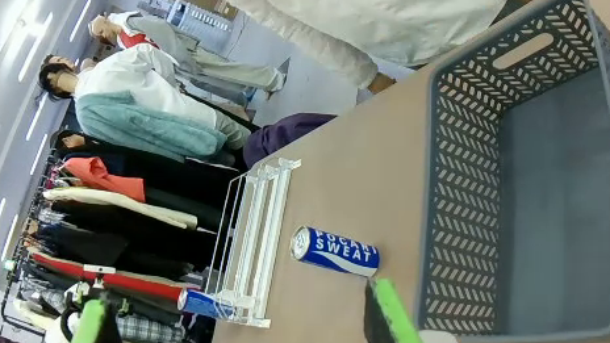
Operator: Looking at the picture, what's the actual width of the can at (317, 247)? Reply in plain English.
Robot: Measured across, the can at (317, 247) comes to 5 cm.
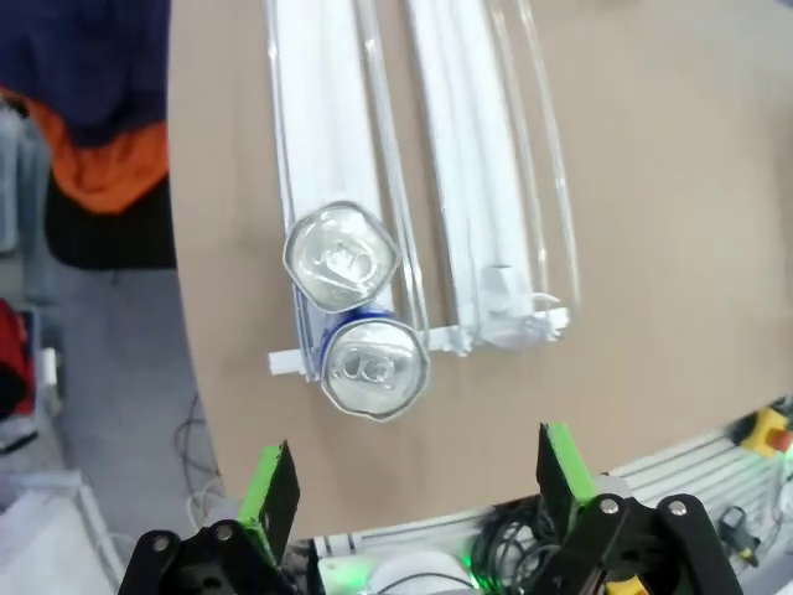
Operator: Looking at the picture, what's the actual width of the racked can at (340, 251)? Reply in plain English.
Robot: Measured across, the racked can at (340, 251) comes to 5 cm.
